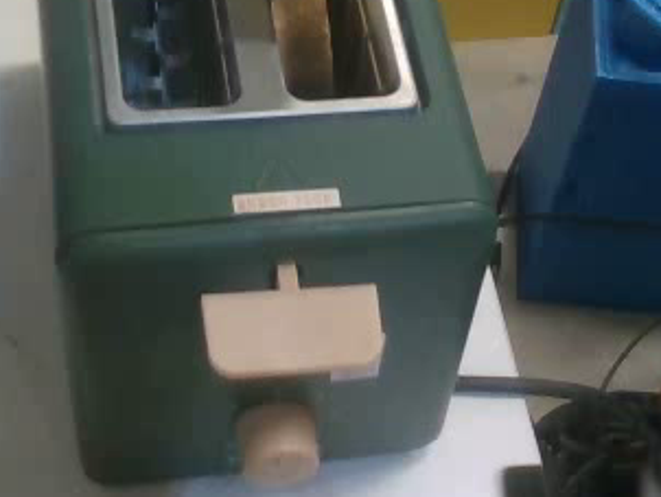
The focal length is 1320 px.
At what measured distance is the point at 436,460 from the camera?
509 millimetres

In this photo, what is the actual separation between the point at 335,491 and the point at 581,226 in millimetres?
672

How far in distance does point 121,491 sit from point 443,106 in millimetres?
196

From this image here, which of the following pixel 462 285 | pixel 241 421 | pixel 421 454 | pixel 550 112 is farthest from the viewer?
pixel 550 112

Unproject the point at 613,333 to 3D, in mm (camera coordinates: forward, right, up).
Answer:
(1225, 264, -80)

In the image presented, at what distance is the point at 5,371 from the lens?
517 mm

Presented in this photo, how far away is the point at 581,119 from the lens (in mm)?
1022

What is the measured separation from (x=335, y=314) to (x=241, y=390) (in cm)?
7.6

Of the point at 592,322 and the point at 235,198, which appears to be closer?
the point at 235,198

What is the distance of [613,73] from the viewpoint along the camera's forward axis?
983mm

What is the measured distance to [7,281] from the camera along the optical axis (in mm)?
541

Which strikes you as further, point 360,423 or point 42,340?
point 42,340

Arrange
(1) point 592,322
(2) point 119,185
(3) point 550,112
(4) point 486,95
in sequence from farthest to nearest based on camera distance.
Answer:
(4) point 486,95 → (1) point 592,322 → (3) point 550,112 → (2) point 119,185

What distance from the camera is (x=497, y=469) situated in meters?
0.508

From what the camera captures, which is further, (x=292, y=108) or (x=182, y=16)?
(x=182, y=16)

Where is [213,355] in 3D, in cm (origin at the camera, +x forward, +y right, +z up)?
(36.2, -3.2, -2.9)

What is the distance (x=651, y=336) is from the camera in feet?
4.001

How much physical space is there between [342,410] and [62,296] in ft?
0.406

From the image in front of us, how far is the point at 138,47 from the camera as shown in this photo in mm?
521

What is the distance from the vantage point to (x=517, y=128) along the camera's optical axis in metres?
1.398

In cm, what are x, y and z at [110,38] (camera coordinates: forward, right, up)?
(40.4, -6.6, 6.3)

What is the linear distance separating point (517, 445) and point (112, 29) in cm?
22.8

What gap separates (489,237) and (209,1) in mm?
135
